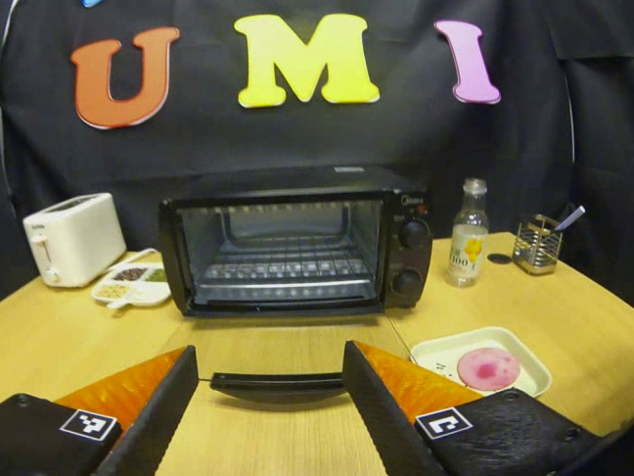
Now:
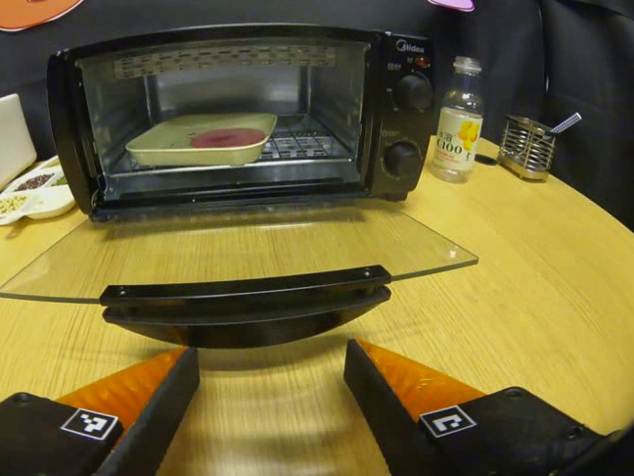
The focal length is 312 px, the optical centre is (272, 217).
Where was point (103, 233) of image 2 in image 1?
[192, 324]
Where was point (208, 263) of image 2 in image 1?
[266, 353]
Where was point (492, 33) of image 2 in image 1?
[520, 120]
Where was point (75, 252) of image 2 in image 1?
[170, 336]
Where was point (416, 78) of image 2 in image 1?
[416, 224]
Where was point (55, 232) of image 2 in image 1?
[154, 319]
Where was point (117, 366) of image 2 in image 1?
[201, 411]
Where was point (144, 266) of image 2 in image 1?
[222, 351]
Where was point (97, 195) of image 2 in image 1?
[191, 300]
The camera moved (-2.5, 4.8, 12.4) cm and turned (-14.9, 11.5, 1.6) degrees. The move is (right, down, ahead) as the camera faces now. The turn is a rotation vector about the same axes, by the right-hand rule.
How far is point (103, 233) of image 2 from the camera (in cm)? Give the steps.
Match in image 1: (192, 324)
Lens distortion: too large to triangulate
Estimated depth ≈ 27.3 cm
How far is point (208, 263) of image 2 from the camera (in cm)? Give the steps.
Match in image 1: (266, 353)
Lens distortion: too large to triangulate
Estimated depth ≈ 23.7 cm
